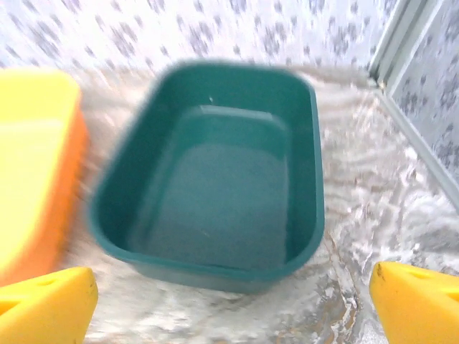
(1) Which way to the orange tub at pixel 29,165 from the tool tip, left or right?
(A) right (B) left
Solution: B
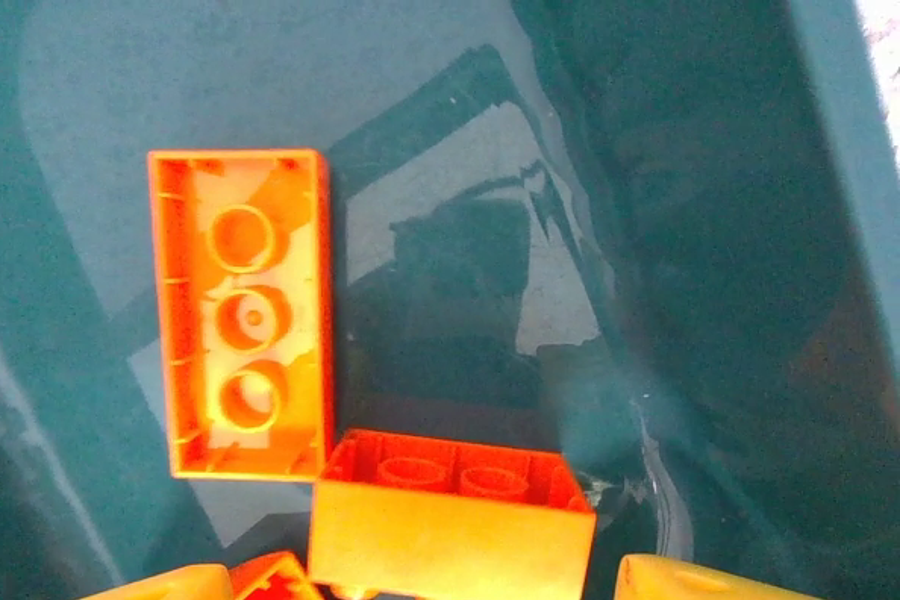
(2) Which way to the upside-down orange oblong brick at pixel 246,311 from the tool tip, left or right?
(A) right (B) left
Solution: B
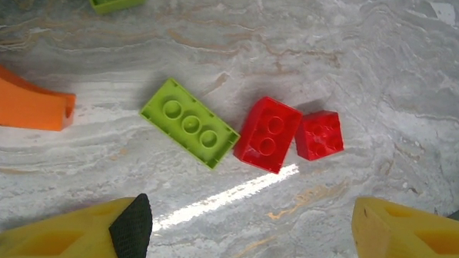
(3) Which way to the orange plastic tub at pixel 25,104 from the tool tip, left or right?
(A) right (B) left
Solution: B
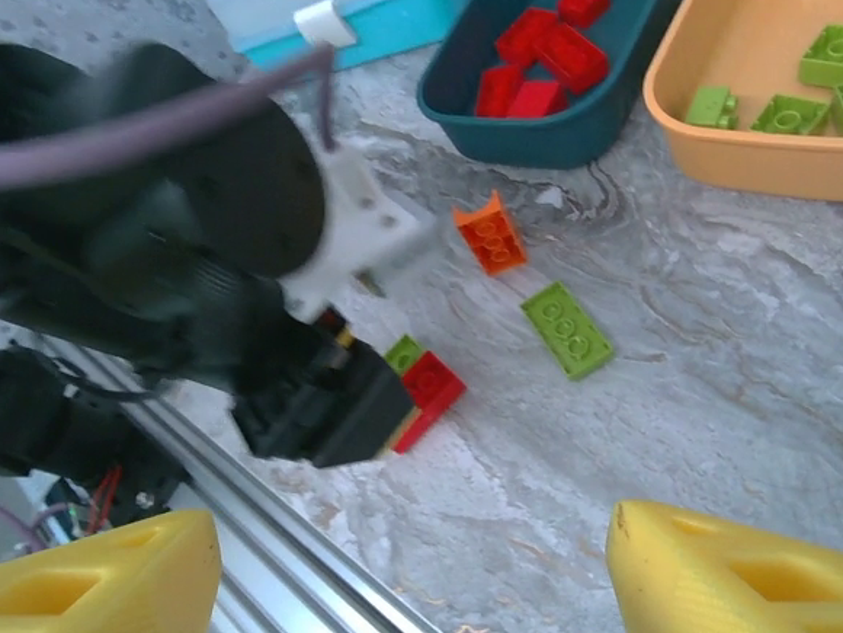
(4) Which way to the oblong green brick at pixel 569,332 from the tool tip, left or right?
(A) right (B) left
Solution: A
